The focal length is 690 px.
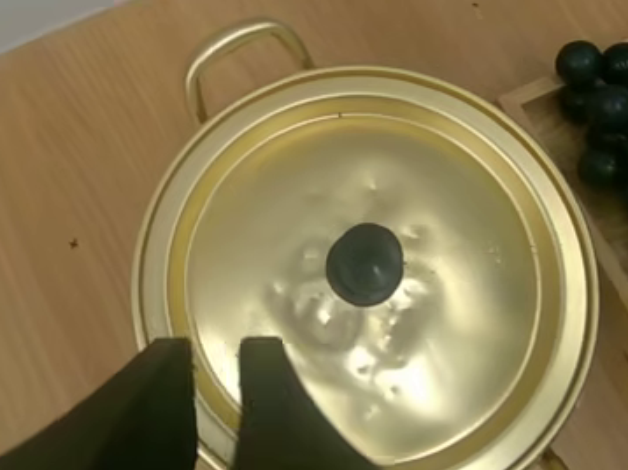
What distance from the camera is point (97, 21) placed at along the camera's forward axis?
357 millimetres

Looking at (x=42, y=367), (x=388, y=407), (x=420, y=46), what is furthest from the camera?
(x=420, y=46)

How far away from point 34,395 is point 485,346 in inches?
7.92

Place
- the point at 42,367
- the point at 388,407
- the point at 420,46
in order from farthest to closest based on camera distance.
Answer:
the point at 420,46 → the point at 42,367 → the point at 388,407

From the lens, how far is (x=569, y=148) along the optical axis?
0.333m

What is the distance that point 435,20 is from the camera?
0.359 m

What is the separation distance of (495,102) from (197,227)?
160mm

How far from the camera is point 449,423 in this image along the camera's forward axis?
24.1cm

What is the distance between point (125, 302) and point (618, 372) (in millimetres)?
230

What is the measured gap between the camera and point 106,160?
338 mm

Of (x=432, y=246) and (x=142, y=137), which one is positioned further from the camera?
(x=142, y=137)

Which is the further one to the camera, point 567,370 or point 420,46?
point 420,46

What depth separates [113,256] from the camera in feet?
1.069

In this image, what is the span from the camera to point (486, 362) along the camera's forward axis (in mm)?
246

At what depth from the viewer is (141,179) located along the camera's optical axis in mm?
335

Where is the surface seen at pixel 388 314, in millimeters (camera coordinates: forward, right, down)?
(247, 26, 28)

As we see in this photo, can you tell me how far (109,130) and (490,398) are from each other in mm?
222

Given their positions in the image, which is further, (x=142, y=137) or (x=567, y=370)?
(x=142, y=137)

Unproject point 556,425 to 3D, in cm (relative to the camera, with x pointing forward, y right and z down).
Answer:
(23.9, 8.3, 6.5)

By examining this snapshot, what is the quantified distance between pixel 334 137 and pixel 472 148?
0.177ft

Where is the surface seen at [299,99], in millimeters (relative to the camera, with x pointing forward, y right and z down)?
(266, -6, -53)

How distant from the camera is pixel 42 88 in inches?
13.66

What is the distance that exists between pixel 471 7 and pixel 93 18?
0.202 meters
